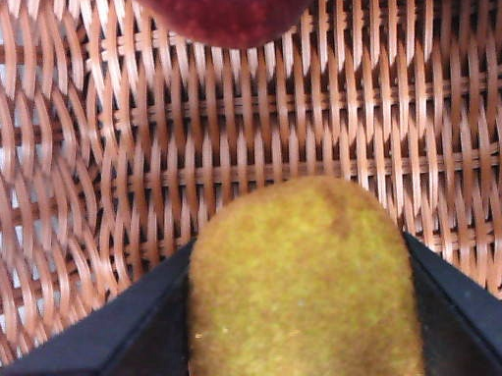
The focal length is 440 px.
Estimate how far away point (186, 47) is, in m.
0.136
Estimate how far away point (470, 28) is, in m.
0.133
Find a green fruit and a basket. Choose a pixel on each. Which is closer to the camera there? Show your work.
Green fruit: pixel (303, 283), depth ≈ 8.7 cm
Basket: pixel (442, 83), depth ≈ 13.3 cm
Compare the depths: 8.7 < 13.3
Closer to the camera: green fruit
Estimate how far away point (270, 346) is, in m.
0.085
